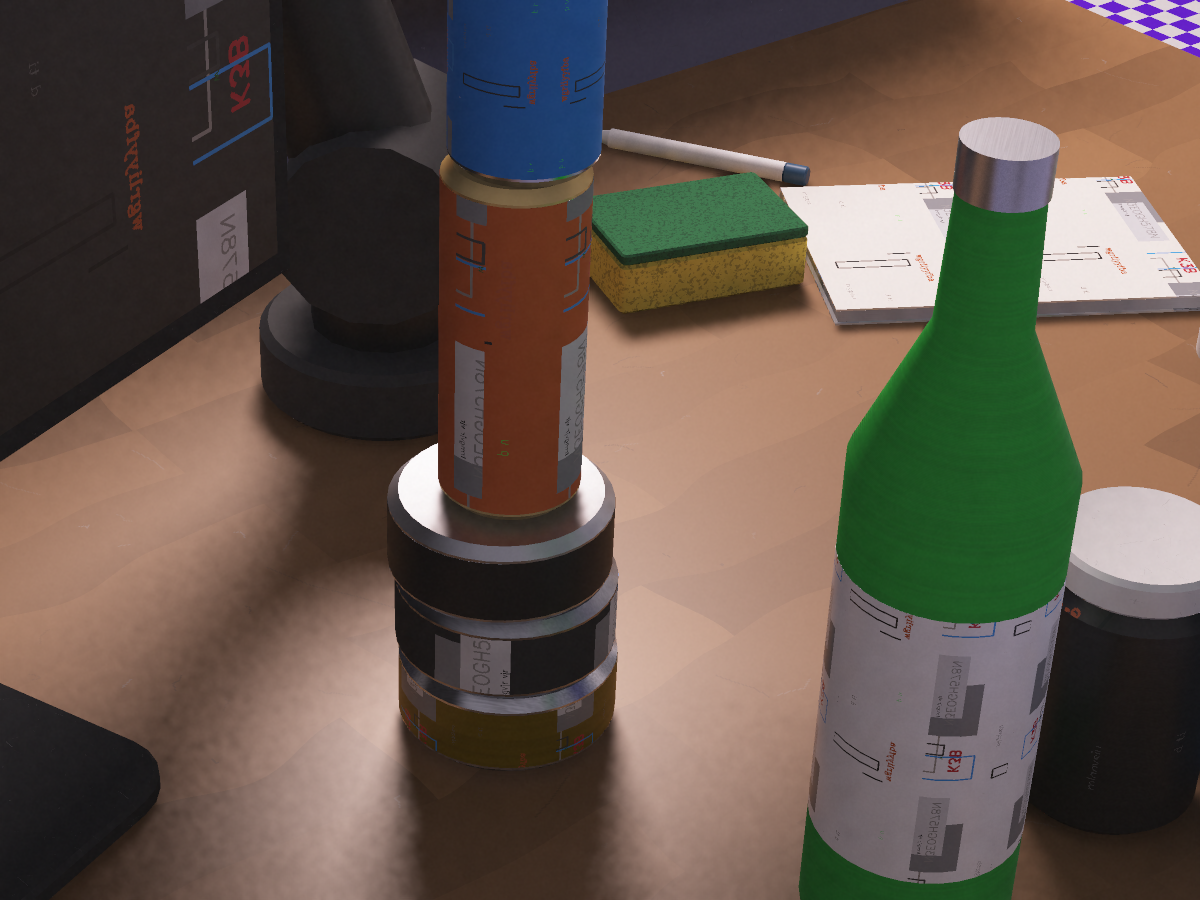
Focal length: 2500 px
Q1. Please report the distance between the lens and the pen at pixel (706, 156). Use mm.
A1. Approx. 1396 mm

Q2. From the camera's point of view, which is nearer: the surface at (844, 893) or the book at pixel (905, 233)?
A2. The surface at (844, 893)

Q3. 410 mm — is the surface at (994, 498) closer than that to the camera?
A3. No

